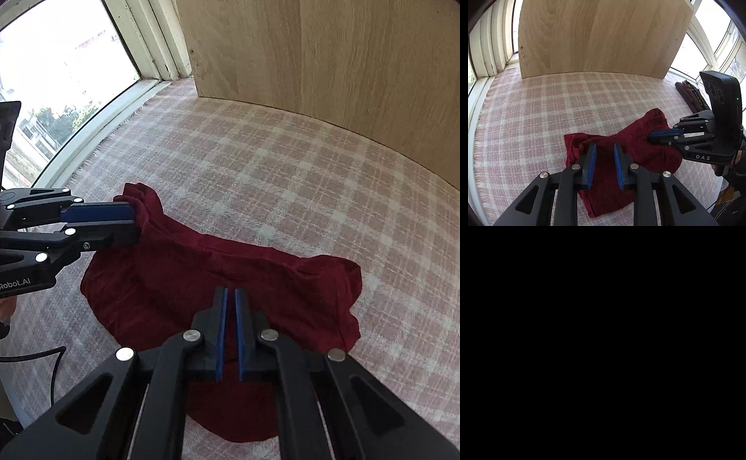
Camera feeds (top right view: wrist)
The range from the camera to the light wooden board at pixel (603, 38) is 21 cm.
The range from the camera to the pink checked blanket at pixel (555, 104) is 19 cm.
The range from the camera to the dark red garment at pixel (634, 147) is 16 cm.
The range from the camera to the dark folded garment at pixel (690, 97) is 37 cm.
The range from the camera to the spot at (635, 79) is 33 cm.
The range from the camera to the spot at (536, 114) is 17 cm.
